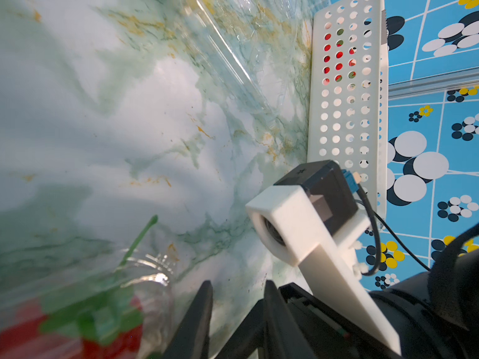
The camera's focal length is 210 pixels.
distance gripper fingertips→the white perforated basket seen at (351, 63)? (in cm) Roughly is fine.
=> ~29 cm
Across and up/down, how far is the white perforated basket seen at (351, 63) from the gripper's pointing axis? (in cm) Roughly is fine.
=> right 15 cm / up 9 cm
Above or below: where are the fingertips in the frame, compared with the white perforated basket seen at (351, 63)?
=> below
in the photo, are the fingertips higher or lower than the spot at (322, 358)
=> higher
